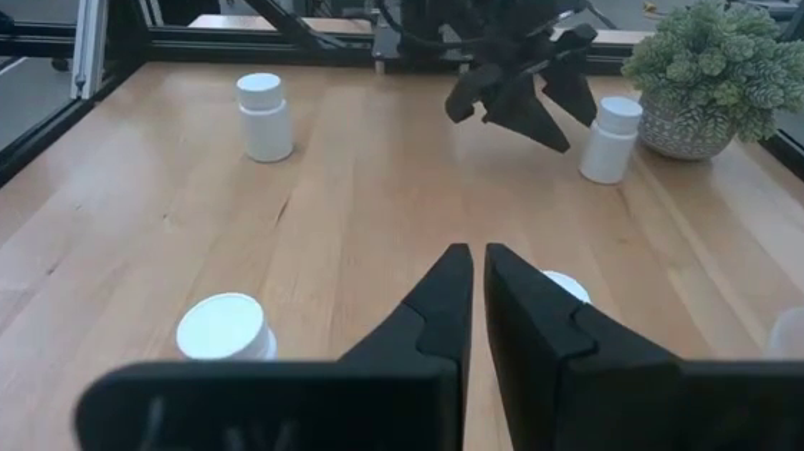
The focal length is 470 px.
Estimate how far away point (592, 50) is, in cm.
64.1
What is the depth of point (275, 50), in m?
0.587
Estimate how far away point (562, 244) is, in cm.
35.6
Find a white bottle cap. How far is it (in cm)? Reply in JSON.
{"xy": [224, 330], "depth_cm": 19.9}
